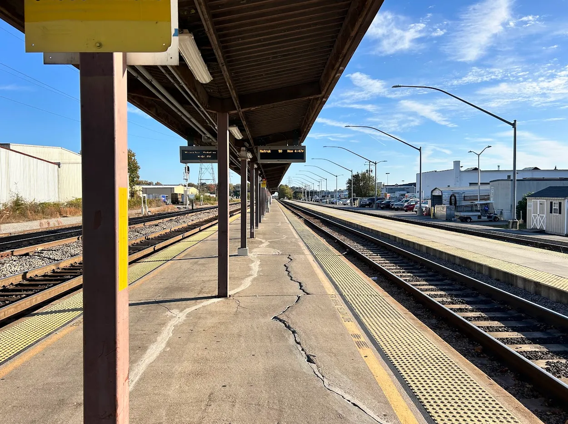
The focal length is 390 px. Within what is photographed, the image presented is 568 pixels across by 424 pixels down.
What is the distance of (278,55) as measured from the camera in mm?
5934

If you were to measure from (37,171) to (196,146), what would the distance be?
100 ft

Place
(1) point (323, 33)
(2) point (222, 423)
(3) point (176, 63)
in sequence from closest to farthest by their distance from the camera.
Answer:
(3) point (176, 63)
(2) point (222, 423)
(1) point (323, 33)

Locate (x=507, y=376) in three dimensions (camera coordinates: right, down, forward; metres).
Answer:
(2.50, 1.84, 4.31)

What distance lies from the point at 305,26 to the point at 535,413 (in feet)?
16.2

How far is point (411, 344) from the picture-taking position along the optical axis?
4.87 meters

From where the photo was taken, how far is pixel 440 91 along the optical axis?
19359 mm

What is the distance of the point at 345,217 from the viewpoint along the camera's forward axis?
36.2 meters

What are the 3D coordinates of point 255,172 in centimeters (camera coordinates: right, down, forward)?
(-172, -242, 2331)

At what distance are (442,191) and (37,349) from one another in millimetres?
40851

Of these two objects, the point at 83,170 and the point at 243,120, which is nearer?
the point at 83,170

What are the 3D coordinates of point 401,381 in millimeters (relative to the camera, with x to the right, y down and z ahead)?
(1158, 1677, 3818)

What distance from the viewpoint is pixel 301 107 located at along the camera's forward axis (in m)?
9.52

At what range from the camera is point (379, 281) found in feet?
30.6

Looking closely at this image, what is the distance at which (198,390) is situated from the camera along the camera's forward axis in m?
3.62

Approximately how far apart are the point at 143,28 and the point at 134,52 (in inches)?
11.8

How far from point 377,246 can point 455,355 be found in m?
11.7

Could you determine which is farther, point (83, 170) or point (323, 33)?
point (323, 33)

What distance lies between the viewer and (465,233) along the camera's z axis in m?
20.8

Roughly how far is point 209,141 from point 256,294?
22.1 feet

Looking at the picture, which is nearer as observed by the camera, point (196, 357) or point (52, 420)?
point (52, 420)

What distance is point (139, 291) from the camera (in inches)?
292

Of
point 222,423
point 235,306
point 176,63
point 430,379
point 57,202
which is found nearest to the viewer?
point 176,63
